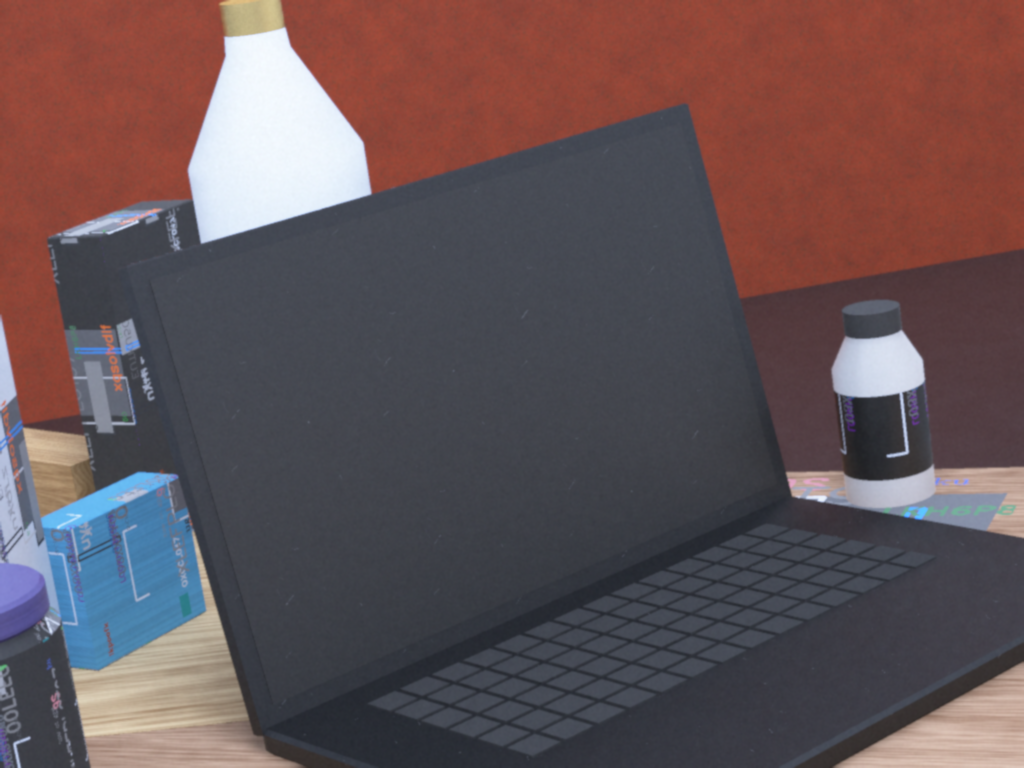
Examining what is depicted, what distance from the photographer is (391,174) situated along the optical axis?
4791 millimetres

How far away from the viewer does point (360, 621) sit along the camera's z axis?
114.9cm

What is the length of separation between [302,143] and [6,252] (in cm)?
360.2

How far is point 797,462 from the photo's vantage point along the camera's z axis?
3.859m

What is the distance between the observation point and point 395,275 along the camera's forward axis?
3.866 ft

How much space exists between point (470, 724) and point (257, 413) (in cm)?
17.0

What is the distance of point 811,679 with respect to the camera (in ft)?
3.538

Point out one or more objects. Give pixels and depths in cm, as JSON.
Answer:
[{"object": "bottle", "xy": [882, 410], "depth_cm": 130.8}, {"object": "box", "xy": [123, 568], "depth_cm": 126.2}]

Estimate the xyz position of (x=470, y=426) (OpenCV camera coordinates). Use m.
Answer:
(-0.020, 0.020, 1.198)

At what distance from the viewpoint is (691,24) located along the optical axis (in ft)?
15.784

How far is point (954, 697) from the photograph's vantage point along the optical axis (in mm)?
1062

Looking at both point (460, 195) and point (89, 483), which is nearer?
point (460, 195)

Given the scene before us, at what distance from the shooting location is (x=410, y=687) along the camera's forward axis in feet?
3.719

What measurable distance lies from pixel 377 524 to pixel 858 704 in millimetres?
246

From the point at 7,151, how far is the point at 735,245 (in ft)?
4.621

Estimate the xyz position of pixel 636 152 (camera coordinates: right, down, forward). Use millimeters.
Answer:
(63, -118, 1279)

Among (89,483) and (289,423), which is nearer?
(289,423)

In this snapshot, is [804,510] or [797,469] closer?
[804,510]
